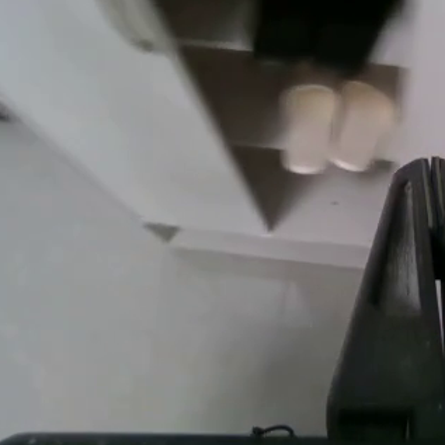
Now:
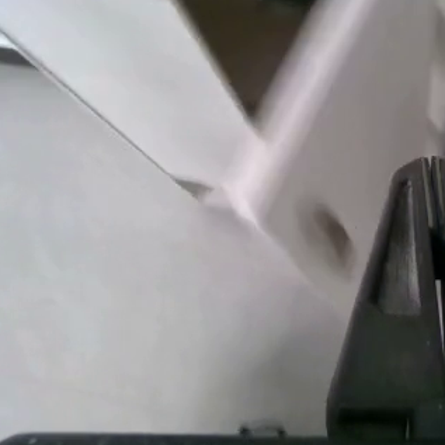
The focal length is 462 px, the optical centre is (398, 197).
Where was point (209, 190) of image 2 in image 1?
[178, 233]
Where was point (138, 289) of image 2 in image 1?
[112, 340]
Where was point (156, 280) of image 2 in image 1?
[130, 328]
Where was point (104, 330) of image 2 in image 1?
[79, 387]
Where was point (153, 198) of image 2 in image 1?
[120, 247]
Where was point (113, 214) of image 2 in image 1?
[78, 267]
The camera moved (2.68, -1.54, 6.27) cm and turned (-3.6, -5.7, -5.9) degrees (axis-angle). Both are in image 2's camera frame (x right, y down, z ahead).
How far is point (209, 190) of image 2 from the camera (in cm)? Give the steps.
Same point in image 1: (178, 233)
Lens distortion: small
With the camera's turn undone = (178, 233) rotated by (3.6, 5.7, 5.9) degrees = (231, 184)
Disparity in x = 231 - 209 = 22 px
Pixels from centre = 231 - 398 = -167 px
Depth = (focal length · move right - pixels from centre · move ahead) / disparity = (462 · 2.68 - (-167) · 6.27) / 22 = (1238.16 - (-1047.09)) / 22 = 2285.25 / 22 = 103.9 cm
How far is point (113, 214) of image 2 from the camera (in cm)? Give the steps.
Same point in image 1: (78, 267)
Lens distortion: small
With the camera's turn undone = (78, 267) rotated by (3.6, 5.7, 5.9) degrees = (140, 206)
Disparity in x = 140 - 113 = 27 px
Pixels from centre = 140 - 398 = -258 px
Depth = (focal length · move right - pixels from centre · move ahead) / disparity = (462 · 2.68 - (-258) · 6.27) / 27 = (1238.16 - (-1617.66)) / 27 = 2855.82 / 27 = 105.8 cm
